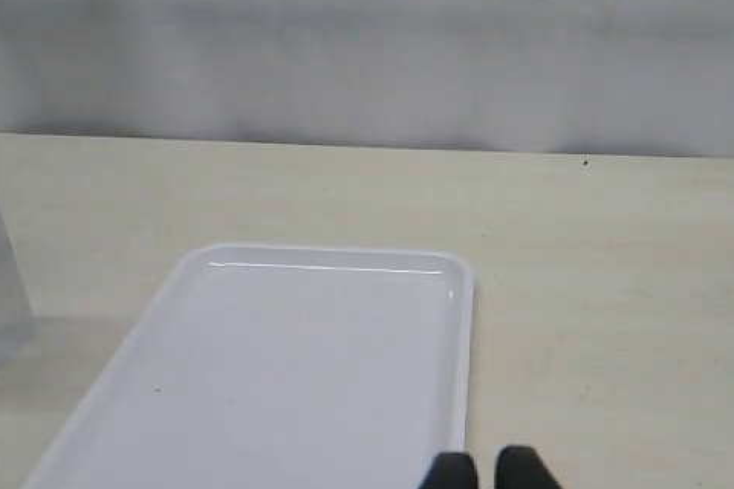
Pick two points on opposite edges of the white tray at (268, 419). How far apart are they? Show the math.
Real span ≈ 20.2 cm
Edge pixels: (84, 398), (464, 415)
Span in pixels = √((464 − 84)² + (415 − 398)²) = 380 px
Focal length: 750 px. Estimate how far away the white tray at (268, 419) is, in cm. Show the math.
Depth = focal length × real span ÷ span in pixels = 750 × 20.2 ÷ 380 = 39.9 cm
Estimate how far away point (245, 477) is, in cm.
37.1
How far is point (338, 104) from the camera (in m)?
0.71
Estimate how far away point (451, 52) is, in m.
0.67
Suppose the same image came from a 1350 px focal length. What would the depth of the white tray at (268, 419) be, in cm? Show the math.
Depth = focal length × real span ÷ span in pixels = 1350 × 20.2 ÷ 380 = 71.8 cm
